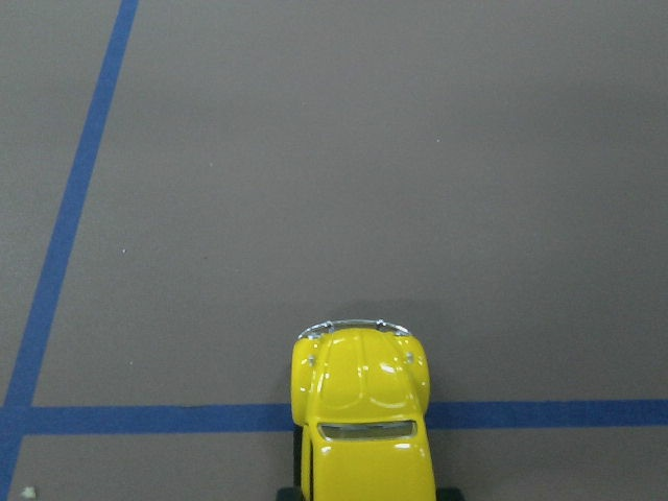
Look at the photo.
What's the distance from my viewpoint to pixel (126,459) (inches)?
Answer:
around 7.0 inches
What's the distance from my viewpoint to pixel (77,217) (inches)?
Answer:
around 8.8 inches
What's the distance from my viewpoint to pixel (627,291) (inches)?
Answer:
around 8.6 inches
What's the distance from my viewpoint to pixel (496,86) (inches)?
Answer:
around 10.9 inches
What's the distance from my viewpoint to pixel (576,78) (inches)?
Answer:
around 11.1 inches
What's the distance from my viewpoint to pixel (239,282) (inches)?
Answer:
around 8.4 inches
